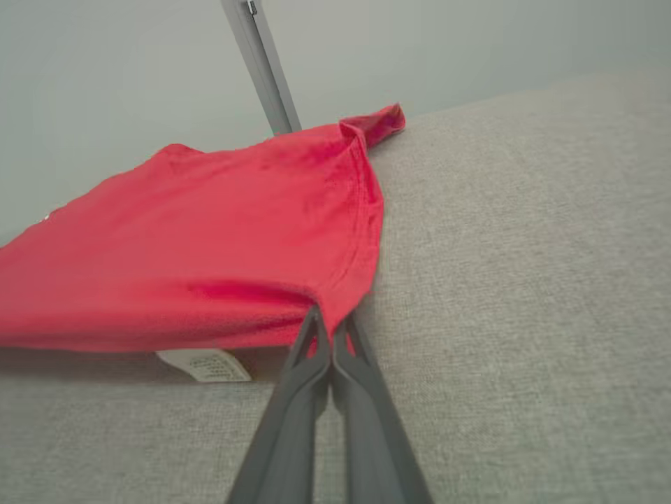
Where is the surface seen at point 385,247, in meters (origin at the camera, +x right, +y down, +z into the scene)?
(0.026, -0.002, 0.187)

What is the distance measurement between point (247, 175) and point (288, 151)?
3.8cm

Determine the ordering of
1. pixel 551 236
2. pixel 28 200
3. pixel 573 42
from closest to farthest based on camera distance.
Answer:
pixel 551 236
pixel 573 42
pixel 28 200

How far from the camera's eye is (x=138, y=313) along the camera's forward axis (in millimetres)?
148

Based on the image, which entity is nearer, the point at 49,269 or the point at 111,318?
the point at 111,318

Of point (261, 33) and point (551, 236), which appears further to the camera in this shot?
point (261, 33)

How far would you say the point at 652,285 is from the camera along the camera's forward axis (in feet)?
0.443

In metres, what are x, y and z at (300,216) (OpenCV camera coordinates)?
(-0.021, -0.021, 0.211)

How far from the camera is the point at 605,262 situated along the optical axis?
14.9 centimetres

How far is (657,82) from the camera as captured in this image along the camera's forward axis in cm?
28.0

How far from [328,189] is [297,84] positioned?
0.456m

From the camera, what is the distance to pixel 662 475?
90 mm

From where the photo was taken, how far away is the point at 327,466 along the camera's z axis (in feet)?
0.354

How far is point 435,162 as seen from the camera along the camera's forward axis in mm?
250

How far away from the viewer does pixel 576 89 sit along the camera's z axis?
30.3cm

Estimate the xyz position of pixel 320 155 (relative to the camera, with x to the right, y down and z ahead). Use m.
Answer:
(-0.012, -0.073, 0.269)

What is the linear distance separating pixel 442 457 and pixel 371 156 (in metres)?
0.229

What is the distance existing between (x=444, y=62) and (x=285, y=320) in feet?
1.922

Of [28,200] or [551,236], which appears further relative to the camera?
[28,200]

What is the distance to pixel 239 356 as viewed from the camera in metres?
0.149

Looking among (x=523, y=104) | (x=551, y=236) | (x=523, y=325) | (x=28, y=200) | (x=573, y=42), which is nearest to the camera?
(x=523, y=325)

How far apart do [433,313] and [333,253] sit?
5.8 cm

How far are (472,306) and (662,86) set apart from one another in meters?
0.276
